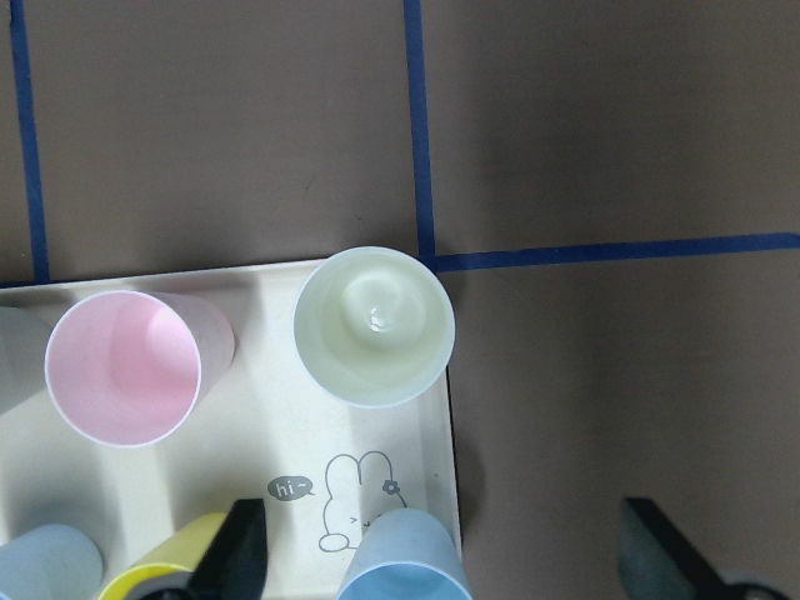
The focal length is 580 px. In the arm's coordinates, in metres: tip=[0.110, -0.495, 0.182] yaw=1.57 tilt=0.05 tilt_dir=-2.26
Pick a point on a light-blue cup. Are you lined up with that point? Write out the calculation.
Light-blue cup: pixel (406, 559)
Where the gripper would land: (435, 377)
Offset right in the picture: about -0.016 m
Offset up in the picture: about -0.073 m
Picture right, in the arm's axes = (cos(yaw), sin(yaw)) = (cos(1.57), sin(1.57)) = (0.001, 1.000)
Picture up, in the arm's axes = (-sin(yaw), cos(yaw)) = (-1.000, 0.001)
Move = offset right * picture right + offset up * picture up = -0.016 * (0.001, 1.000) + (-0.073) * (-1.000, 0.001) = (0.073, -0.016) m
Target = tip + move = (0.110, -0.495) + (0.073, -0.016) = (0.183, -0.511) m
Length of the move = sqrt(0.073^2 + (-0.016)^2) = 0.075 m
Lined up (within 0.02 m)? 0.075 >= 0.02, so no
